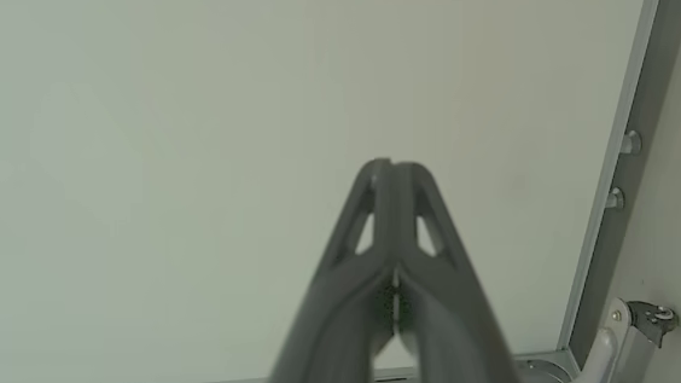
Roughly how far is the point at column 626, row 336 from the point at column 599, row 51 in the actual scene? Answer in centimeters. 40.3 centimeters.
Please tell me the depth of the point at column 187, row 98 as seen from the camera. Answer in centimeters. 69.2 centimeters.
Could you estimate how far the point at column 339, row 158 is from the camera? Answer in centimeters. 76.5 centimeters.
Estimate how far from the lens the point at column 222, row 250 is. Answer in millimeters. 836 millimeters.
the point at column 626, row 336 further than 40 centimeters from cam Yes.
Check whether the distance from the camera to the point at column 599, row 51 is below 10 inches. No.
